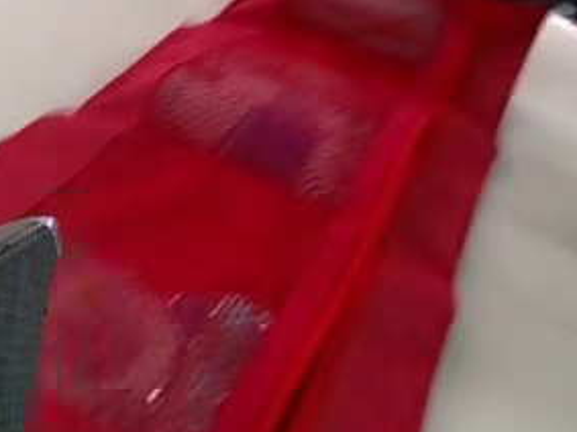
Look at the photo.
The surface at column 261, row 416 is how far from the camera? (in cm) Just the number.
23.2

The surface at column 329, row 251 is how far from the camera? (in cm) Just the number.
29.8

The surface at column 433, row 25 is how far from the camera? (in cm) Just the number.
45.5

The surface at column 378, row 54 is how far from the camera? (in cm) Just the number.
45.1

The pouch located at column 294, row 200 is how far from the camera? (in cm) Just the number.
32.0

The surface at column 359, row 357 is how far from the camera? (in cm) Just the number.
26.6

